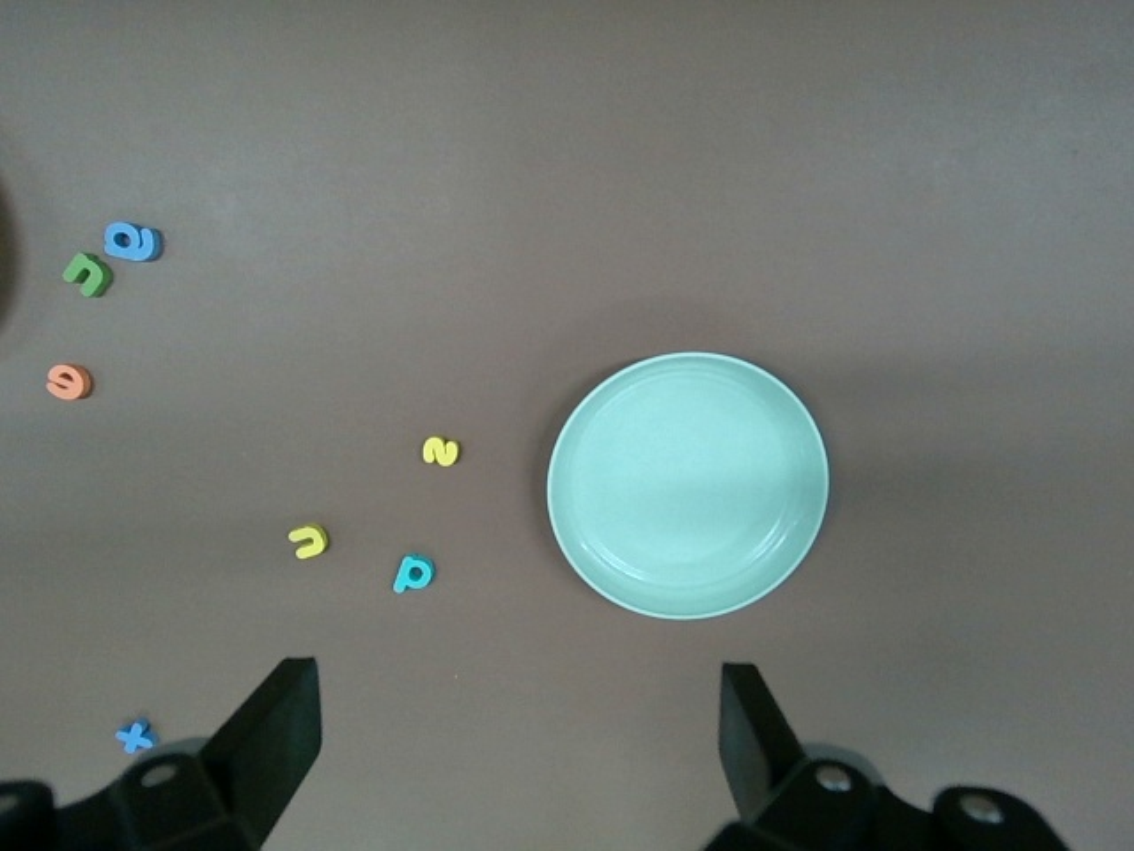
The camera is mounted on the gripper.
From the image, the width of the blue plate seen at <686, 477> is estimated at eight inches.
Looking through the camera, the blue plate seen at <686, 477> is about twenty inches away.
